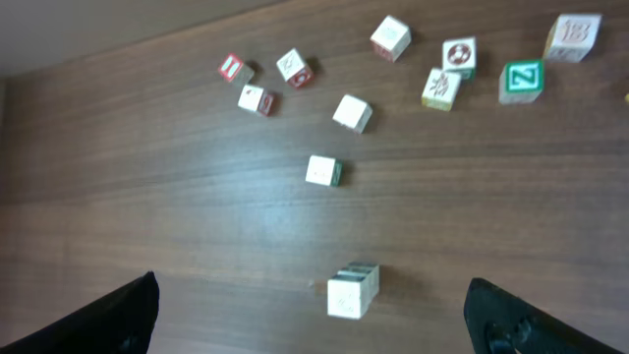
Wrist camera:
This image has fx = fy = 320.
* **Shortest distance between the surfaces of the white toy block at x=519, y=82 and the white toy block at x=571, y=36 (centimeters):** 1.4 cm
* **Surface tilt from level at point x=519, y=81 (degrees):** 4 degrees
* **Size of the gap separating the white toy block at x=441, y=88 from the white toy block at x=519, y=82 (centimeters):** 3.5 cm
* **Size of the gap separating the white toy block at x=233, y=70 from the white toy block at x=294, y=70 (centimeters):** 4.7 cm
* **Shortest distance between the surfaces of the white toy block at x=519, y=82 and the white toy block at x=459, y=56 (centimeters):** 2.4 cm
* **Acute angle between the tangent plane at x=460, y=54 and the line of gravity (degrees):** 88 degrees
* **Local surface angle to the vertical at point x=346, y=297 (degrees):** 82 degrees
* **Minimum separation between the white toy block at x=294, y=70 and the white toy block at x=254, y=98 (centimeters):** 2.7 cm
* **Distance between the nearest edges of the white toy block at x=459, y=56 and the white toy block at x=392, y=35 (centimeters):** 3.9 cm
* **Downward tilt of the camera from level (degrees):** 68 degrees
